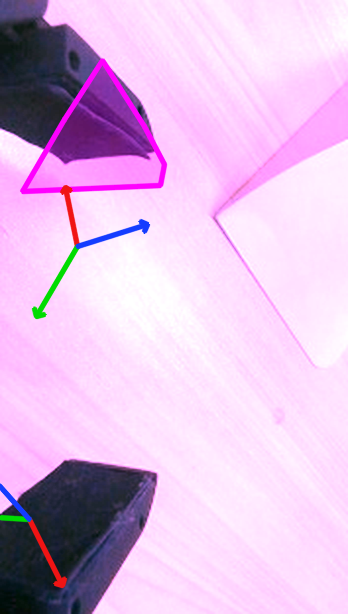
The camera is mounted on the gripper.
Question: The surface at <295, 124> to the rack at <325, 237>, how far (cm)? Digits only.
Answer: 4.6

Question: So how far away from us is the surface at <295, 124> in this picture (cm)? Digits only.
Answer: 16.3

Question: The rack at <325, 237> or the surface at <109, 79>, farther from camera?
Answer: rack at <325, 237>

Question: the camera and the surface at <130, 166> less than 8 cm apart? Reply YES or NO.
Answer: NO

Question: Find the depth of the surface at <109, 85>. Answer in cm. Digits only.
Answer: 7.1

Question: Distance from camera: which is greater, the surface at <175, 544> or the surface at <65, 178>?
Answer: surface at <175, 544>

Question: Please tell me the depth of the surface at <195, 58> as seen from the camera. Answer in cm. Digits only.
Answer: 13.8

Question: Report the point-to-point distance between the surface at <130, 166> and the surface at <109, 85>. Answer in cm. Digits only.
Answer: 6.1

